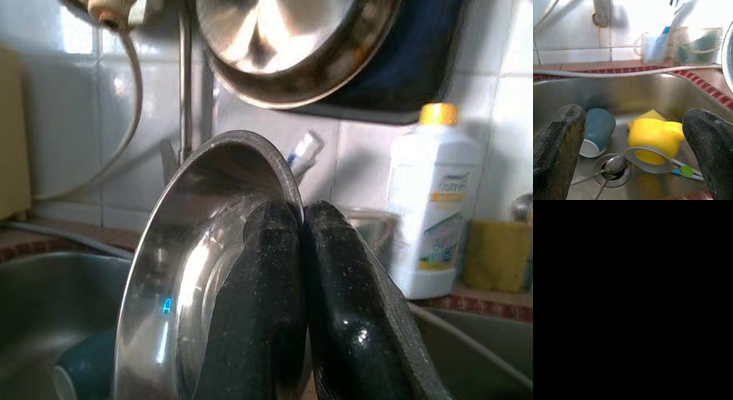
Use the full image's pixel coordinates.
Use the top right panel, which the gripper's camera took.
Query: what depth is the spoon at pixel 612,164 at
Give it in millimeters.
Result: The camera is 377 mm from the spoon at pixel 612,164.
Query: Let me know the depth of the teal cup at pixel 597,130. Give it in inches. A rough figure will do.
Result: Maybe 15 in.
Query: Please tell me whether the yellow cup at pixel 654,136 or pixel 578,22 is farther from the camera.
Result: It's pixel 578,22.
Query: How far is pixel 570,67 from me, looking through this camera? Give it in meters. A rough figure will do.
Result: It's roughly 0.44 m from the lens.
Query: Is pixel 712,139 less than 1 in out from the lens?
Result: no
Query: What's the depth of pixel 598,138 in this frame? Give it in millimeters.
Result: Close to 363 mm.
